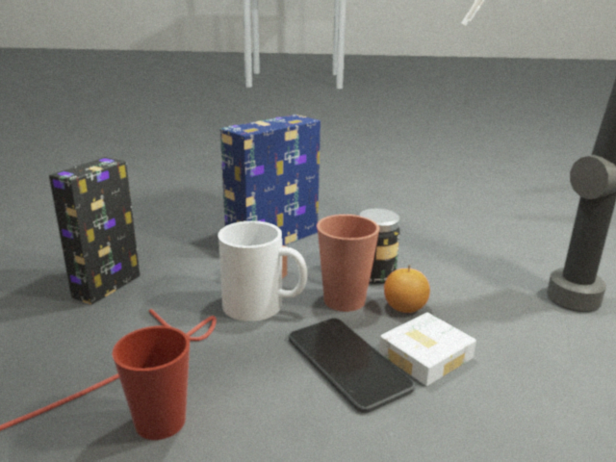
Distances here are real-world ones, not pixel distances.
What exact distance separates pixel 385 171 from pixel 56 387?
34.94 inches

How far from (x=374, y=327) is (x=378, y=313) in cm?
3.5

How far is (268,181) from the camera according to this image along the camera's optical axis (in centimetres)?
85.1

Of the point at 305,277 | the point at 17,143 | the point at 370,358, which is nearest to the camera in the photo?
the point at 370,358

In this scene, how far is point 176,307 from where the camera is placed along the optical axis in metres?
0.742

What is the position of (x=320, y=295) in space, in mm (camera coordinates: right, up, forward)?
(17, -90, 777)

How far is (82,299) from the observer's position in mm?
749

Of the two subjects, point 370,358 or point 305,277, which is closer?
point 370,358

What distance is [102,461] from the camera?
0.504 m

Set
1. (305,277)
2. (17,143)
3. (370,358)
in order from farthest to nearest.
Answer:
(17,143) > (305,277) > (370,358)

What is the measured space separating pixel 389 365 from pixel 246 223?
265 millimetres

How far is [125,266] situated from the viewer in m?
0.787

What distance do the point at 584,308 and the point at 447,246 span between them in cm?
24.6

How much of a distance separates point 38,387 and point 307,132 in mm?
517

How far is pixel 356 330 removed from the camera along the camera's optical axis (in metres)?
0.699

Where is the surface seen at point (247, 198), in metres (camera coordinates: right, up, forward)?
(-0.091, 0.049, 0.834)

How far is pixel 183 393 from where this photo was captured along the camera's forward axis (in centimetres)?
52.3

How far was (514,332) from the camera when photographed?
2.294ft

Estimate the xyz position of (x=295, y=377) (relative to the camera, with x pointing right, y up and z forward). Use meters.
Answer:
(-0.014, -0.163, 0.613)

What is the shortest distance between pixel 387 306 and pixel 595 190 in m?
0.300

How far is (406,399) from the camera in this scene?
58.3 cm
